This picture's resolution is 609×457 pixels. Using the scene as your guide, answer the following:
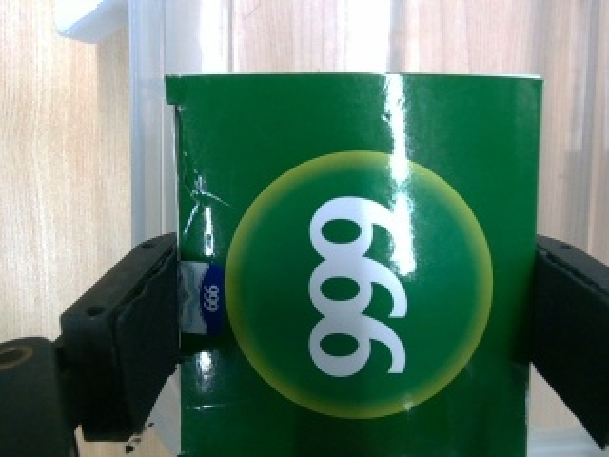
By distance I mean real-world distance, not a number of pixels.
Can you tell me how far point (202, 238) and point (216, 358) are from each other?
0.079 ft

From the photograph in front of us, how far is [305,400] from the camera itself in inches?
3.24

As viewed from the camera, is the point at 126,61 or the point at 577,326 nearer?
the point at 577,326

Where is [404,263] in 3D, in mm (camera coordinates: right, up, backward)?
(19, -7, -78)

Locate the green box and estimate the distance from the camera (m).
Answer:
(356, 265), 0.078 m

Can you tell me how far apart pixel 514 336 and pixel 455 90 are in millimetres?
49

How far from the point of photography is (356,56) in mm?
195

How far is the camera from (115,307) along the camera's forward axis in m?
0.064

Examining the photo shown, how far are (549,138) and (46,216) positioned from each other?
0.802 feet

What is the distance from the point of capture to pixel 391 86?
0.075 meters

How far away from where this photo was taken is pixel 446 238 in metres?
0.078

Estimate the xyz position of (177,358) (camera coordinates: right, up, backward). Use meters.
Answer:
(-0.026, -0.026, -0.084)

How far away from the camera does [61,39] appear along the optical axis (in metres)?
0.193

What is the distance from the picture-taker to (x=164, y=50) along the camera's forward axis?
193 millimetres

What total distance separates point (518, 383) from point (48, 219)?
20.4cm

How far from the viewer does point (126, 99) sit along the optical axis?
0.639 feet

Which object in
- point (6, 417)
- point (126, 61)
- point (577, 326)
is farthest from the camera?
point (126, 61)

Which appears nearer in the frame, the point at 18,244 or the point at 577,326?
the point at 577,326
